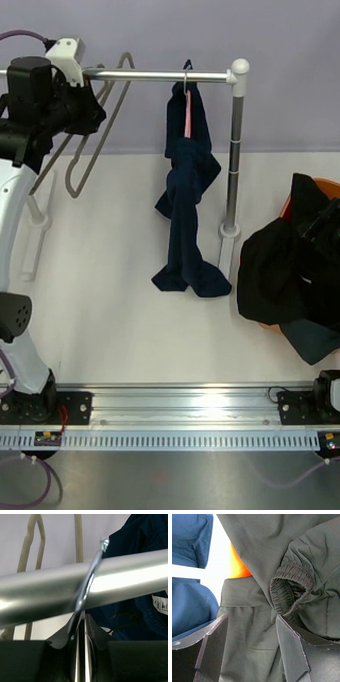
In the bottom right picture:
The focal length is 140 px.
Input: Is the point at <243, 581> further back in the scene than the point at <179, 554>? Return a boolean.
Output: False
Input: Compare the depth of the black shorts @ <307, 556> and the point at <216, 595>; which is closer to the camera?
Output: The black shorts @ <307, 556>.
Input: The point at <305, 556> — depth, in cm?
Output: 19.4 centimeters.
Input: Is the point at <231, 568> less than 50 centimeters out from the lens? Return a boolean.
Output: True
Input: At what distance from the camera does the point at <262, 548> appear, in cm?
Output: 20.9 centimeters.
Input: distance camera the point at <299, 544>
Give it in cm.
Output: 19.7 centimeters.
Input: Kindly provide the distance between the black shorts @ <307, 556> and the point at <305, 556>. Give it in cm.
Output: 0.9 centimeters.
Input: What distance is there between the point at <179, 554> and the point at <243, 581>, in cm?
Output: 33.5 centimeters.
